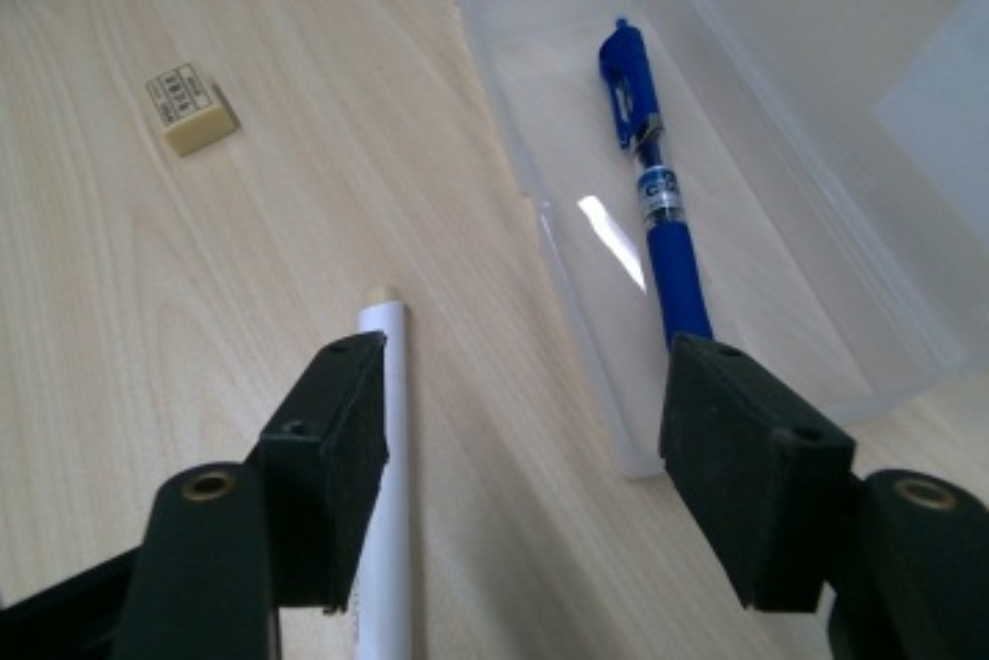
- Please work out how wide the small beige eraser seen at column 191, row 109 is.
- 22 mm
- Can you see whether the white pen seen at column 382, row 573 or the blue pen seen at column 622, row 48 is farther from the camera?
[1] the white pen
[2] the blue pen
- 2
